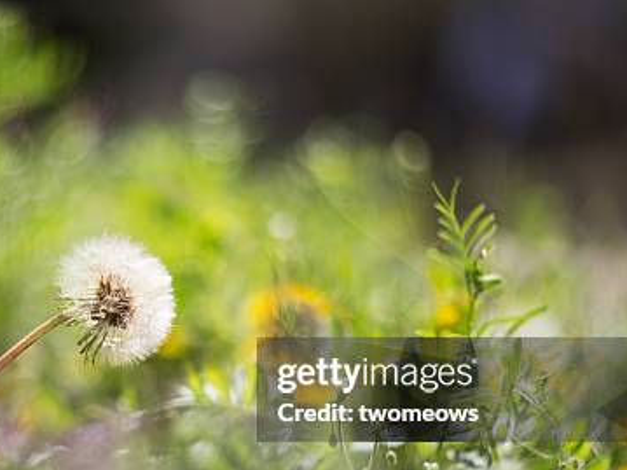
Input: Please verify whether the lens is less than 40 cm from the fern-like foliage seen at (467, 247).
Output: No.
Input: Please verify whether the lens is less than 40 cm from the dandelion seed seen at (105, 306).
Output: No.
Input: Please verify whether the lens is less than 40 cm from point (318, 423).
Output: No.
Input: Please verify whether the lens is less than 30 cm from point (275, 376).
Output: No.
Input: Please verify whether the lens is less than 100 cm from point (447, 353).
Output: Yes.
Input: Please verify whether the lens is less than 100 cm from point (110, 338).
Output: Yes.
